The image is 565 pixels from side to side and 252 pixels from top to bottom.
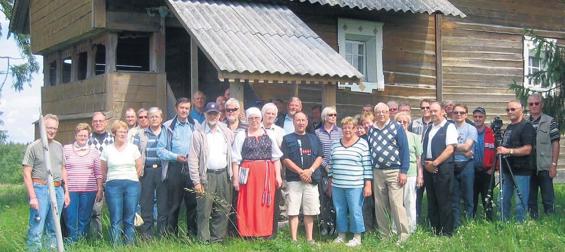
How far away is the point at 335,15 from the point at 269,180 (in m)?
5.43

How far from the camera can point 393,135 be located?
22.6 ft

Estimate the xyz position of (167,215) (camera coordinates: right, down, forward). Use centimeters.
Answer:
(-137, 106, 694)

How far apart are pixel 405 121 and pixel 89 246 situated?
13.3 feet

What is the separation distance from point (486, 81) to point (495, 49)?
77 centimetres

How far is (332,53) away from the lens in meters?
9.16

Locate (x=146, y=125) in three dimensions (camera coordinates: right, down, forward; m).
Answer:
(-1.72, 0.00, 7.37)

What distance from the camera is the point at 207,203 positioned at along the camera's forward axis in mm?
6586

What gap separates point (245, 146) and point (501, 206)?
3208 millimetres

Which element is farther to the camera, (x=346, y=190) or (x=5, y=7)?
(x=5, y=7)

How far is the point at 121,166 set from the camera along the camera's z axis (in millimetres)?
6641

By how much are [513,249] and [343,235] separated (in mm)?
1913

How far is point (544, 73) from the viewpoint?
812 centimetres

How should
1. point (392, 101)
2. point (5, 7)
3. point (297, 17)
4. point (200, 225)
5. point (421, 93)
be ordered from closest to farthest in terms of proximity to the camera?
point (200, 225) < point (392, 101) < point (297, 17) < point (421, 93) < point (5, 7)

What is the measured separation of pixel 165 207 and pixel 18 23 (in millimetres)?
10418

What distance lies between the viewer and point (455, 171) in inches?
295

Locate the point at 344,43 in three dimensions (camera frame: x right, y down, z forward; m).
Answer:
(1.21, -1.60, 11.36)

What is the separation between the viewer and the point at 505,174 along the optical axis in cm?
740

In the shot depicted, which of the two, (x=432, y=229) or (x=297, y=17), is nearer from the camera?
(x=432, y=229)

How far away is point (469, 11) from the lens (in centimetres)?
1290

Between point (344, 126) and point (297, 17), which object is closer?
point (344, 126)

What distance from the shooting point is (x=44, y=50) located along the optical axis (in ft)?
42.1

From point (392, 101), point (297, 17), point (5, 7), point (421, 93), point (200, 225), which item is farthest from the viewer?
point (5, 7)
